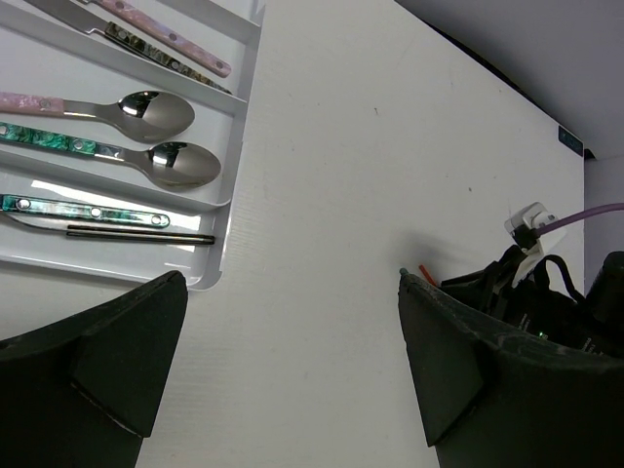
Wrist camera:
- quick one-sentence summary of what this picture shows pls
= A divided white tray of cutlery with colourful handles sits on a pale surface, with dark gripper fingers in the foreground and a black device with a purple cable at the right.
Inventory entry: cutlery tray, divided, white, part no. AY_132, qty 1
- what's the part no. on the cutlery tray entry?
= AY_132
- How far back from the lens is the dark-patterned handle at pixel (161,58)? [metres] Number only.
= 0.333
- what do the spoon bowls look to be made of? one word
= metal
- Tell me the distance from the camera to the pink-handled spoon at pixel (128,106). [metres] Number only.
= 0.308
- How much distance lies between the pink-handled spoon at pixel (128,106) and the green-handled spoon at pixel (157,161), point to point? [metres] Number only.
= 0.049
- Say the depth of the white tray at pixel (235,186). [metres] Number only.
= 0.331
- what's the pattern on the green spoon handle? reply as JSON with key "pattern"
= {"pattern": "marbled"}
